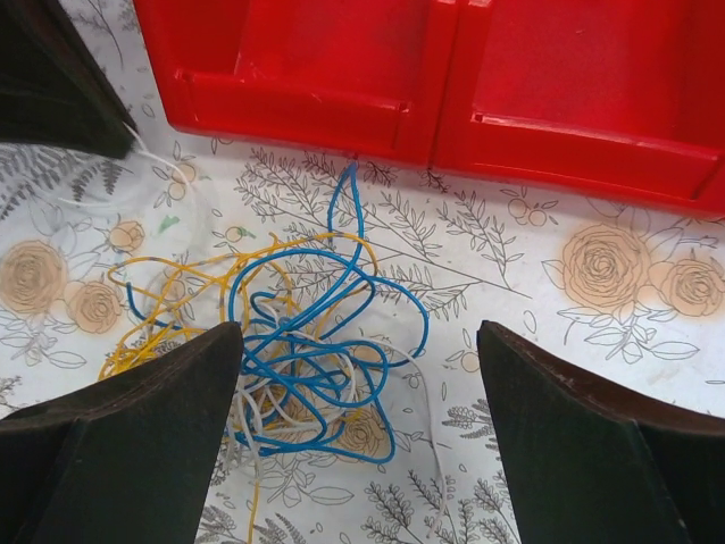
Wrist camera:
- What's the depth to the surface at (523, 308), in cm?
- approx. 20.9 centimetres
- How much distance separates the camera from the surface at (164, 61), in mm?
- approx. 181 millimetres
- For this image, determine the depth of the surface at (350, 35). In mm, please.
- approx. 227 millimetres
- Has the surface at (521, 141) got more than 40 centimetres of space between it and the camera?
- no
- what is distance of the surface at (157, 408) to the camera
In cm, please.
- approx. 8.9 centimetres
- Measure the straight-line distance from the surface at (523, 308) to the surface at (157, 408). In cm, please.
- approx. 16.8 centimetres
